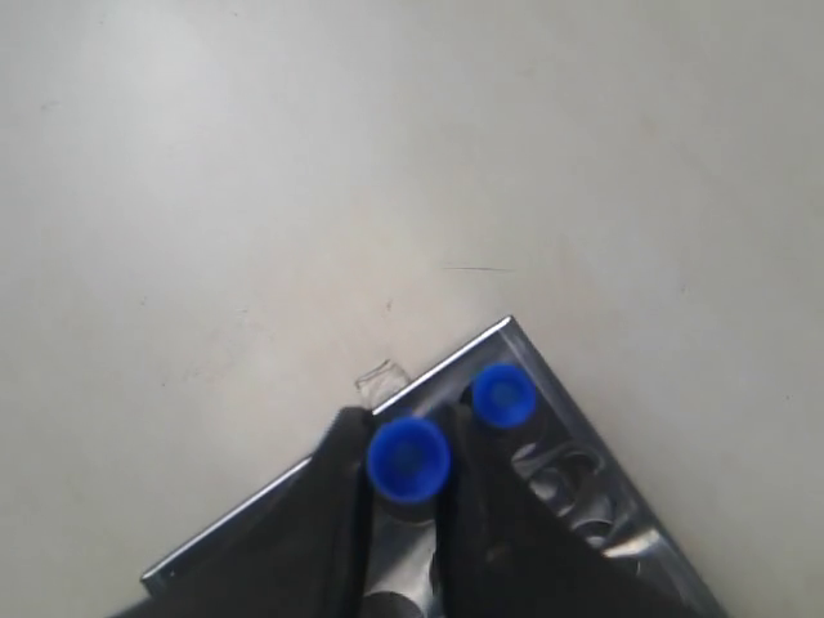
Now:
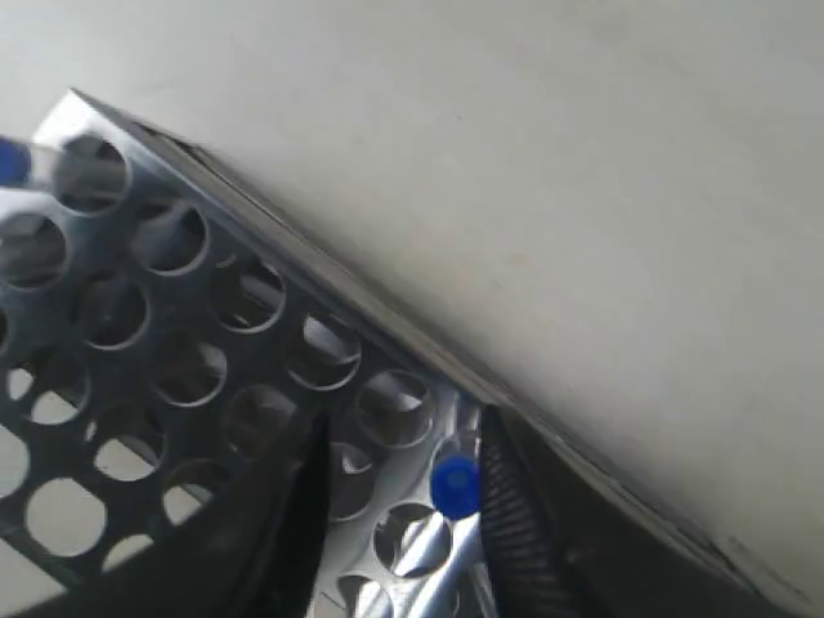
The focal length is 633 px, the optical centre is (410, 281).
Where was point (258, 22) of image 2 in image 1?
[605, 222]
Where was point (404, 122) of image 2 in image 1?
[737, 371]
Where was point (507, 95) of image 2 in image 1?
out of view
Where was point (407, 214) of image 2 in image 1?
[715, 471]
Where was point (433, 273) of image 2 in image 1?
[728, 548]
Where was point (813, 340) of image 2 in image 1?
out of view
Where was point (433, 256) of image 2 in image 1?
[733, 529]
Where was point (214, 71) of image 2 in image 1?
[546, 256]
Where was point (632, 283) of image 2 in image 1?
out of view
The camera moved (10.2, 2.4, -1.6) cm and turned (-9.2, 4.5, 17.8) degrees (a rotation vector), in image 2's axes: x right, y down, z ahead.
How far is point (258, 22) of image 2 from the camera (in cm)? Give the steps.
Same point in image 1: (605, 222)
Lens distortion: small
Corrected for the turn = (605, 222) rotated by (9.2, -4.5, -17.8) degrees = (515, 70)
Disparity in x = 515 − 258 = 257 px
Pixels from centre = 515 − 410 = 105 px
Depth = (focal length × move right − pixels from centre × move ahead) ÷ disparity = (633 × 10.2 − 105 × (-1.6)) ÷ 257 = (6456.6 − (-168)) ÷ 257 = 6624.6 ÷ 257 = 25.8 cm
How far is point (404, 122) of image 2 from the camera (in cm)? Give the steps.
Same point in image 1: (737, 371)
Lens distortion: small
Corrected for the turn = (737, 371) rotated by (9.2, -4.5, -17.8) degrees = (674, 176)
Disparity in x = 674 − 404 = 270 px
Pixels from centre = 674 − 410 = 264 px
Depth = (focal length × move right − pixels from centre × move ahead) ÷ disparity = (633 × 10.2 − 264 × (-1.6)) ÷ 270 = (6456.6 − (-422.4)) ÷ 270 = 6879 ÷ 270 = 25.5 cm
